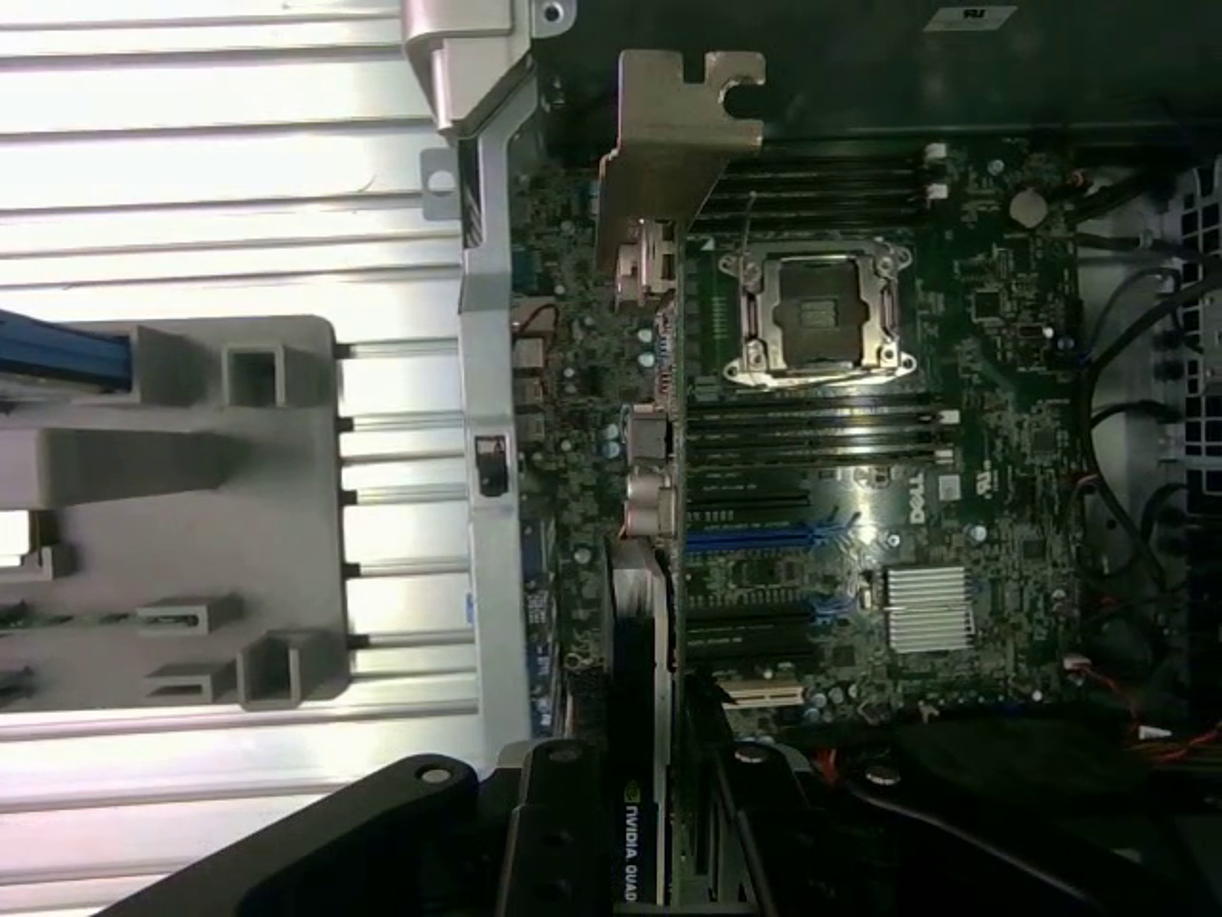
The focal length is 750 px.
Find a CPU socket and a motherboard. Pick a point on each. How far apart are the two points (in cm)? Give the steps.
CPU socket: at (816, 300), depth ≈ 39.1 cm
Motherboard: at (867, 362), depth ≈ 39.3 cm
Difference in the image plane ≈ 4.2 cm
Depth difference = 39.3 - 39.1 = 0.2 cm
Distance = sqrt(difference in the image plane^2 + depth difference^2) = sqrt(4.2^2 + 0.2^2) = 4.2 cm
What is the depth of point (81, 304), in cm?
40.3
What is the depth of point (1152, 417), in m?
0.41
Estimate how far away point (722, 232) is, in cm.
38.9
